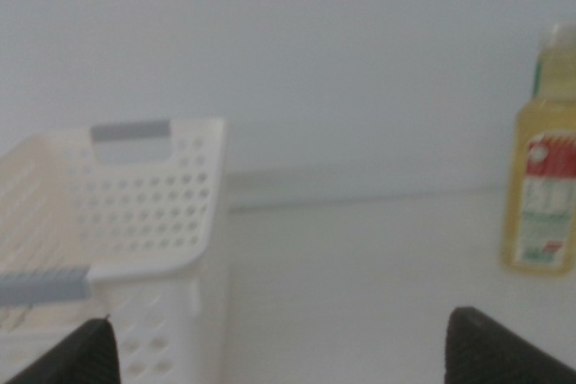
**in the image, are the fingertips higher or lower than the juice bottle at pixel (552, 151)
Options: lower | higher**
lower

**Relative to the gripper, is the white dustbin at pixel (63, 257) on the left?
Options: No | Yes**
Yes

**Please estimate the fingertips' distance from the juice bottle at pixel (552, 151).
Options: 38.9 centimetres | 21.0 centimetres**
38.9 centimetres

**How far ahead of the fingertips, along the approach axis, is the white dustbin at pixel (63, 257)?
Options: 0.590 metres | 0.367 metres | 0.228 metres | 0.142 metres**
0.367 metres

